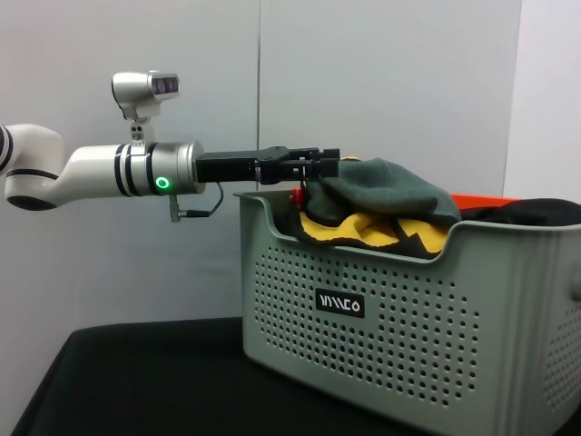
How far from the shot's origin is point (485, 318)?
1.445 feet

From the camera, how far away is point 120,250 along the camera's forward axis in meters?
0.750

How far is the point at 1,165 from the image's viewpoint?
52.9 centimetres

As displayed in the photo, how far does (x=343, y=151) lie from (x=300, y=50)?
0.150m

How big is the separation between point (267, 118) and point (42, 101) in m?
0.284

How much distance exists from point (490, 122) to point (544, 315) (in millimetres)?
469

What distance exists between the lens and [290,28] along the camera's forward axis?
741 mm

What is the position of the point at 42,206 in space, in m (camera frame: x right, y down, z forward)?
(-0.260, -0.013, 0.567)

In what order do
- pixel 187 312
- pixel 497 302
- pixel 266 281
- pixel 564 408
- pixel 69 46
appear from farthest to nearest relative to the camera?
pixel 187 312
pixel 69 46
pixel 266 281
pixel 564 408
pixel 497 302

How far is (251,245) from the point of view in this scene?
60.3 centimetres

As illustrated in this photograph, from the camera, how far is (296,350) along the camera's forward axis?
0.570 metres

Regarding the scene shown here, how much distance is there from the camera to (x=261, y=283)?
59.8 centimetres

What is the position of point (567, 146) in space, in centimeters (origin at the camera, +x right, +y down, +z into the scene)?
(35.1, -9.5, 71.9)

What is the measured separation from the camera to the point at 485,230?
1.386ft

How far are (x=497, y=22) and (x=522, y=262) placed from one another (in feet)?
1.688

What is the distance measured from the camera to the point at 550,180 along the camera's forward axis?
0.751 metres

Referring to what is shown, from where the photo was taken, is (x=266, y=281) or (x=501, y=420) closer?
(x=501, y=420)

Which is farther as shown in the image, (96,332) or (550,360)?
(96,332)

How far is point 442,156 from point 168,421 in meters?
0.539

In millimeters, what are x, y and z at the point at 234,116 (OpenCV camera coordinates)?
(-84, -140, 747)

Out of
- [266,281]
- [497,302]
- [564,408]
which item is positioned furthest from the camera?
[266,281]

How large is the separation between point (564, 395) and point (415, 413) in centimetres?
13.6

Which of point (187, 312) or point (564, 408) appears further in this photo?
point (187, 312)
